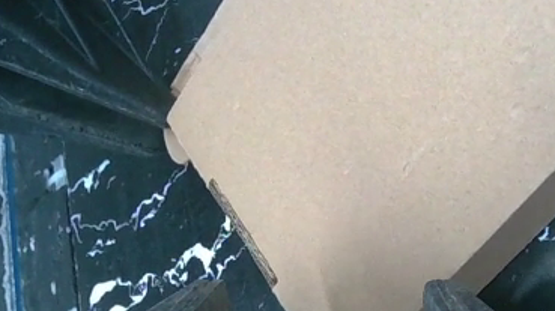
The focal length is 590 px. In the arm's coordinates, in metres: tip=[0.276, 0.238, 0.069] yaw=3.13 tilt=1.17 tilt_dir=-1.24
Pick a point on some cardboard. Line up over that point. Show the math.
Cardboard: pixel (444, 38)
Going straight down, the gripper lands at: (369, 295)
Offset right in the picture ≈ 0.028 m
Offset up in the picture ≈ 0.066 m
Picture right, in the arm's axes = (cos(yaw), sin(yaw)) = (cos(3.13), sin(3.13)) = (-1.000, 0.012)
Picture up, in the arm's axes = (-sin(yaw), cos(yaw)) = (-0.012, -1.000)
Move = offset right · picture right + offset up · picture up = 0.028 · (-1.000, 0.012) + 0.066 · (-0.012, -1.000) = (-0.029, -0.066) m
Goal = tip + move = (0.276, 0.238) + (-0.029, -0.066) = (0.247, 0.172) m
Distance to move = √((-0.029)² + (-0.066)²) = 0.072 m
Lined up to begin with (within 0.02 m)? 0.072 ≥ 0.02, so no
